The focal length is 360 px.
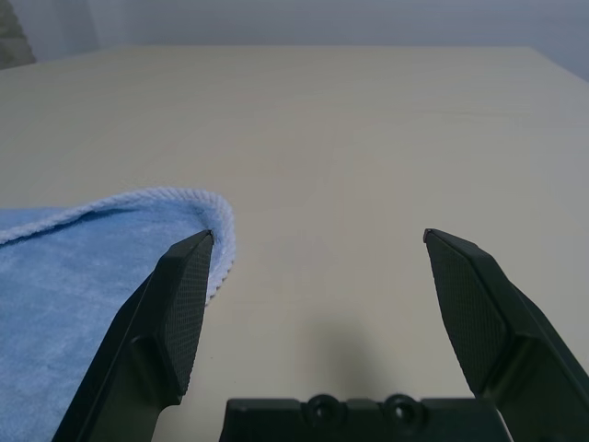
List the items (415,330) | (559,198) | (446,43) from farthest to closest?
(446,43) → (559,198) → (415,330)

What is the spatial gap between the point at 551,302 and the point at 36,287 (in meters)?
0.278

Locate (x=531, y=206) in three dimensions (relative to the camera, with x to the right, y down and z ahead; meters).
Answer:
(0.177, -0.010, 0.262)

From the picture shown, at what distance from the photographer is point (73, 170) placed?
12.44 inches

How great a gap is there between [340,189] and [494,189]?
0.395 ft

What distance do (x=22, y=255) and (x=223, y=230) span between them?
126 millimetres

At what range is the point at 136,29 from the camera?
780 millimetres

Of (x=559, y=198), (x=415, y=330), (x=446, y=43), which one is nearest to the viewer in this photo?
(x=415, y=330)

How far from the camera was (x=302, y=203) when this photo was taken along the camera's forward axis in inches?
10.98

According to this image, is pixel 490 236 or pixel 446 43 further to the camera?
pixel 446 43

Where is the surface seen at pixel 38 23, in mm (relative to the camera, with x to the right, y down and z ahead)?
(-561, -440, 801)

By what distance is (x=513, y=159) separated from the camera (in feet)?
1.052

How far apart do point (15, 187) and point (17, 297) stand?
0.145 metres

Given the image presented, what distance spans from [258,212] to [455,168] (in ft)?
0.577

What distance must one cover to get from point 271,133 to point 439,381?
0.959ft

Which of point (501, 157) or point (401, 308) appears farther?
point (501, 157)

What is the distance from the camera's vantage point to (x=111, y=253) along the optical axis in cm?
22.0

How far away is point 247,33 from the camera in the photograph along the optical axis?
0.755m

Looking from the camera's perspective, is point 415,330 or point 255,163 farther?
point 255,163

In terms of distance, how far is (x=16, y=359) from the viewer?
16.5 cm

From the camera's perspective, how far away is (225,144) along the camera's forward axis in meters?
0.363

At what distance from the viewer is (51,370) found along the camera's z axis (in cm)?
16.0

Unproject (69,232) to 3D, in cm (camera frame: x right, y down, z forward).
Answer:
(-14.3, 0.8, 23.4)
